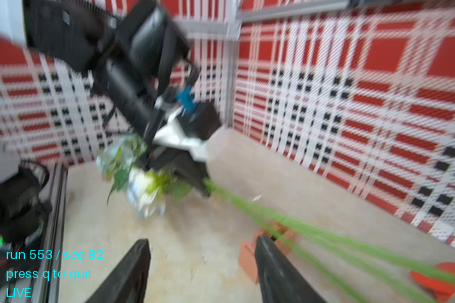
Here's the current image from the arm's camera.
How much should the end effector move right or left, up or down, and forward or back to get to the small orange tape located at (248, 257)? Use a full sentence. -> Expressed in the hand's own frame, the displacement to the small orange tape located at (248, 257) is 0.082m right, 0.222m down and 0.153m forward.
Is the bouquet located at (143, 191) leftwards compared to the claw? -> Yes.
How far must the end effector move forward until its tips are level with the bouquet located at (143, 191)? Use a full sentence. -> Along where the gripper points, the separation between its tips and the bouquet located at (143, 191) is 0.168m.
